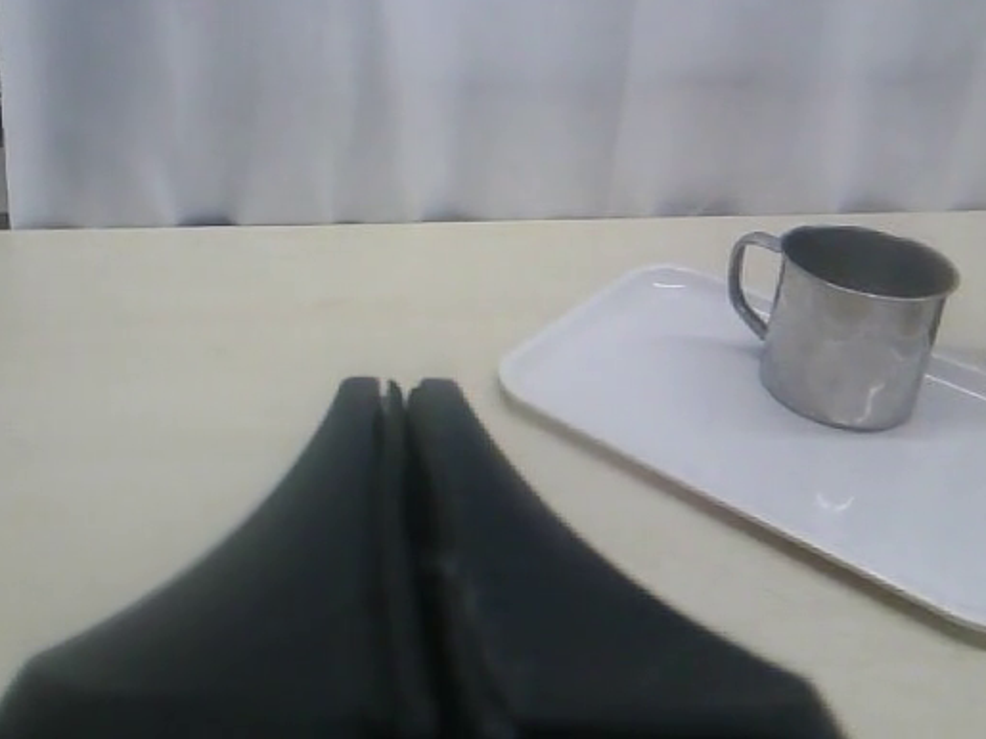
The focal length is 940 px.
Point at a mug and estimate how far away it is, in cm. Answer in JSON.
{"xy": [849, 334], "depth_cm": 46.4}
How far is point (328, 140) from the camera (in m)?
0.69
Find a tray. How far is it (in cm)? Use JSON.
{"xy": [918, 506], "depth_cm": 43.9}
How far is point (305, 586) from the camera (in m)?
0.07
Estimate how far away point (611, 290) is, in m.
0.61
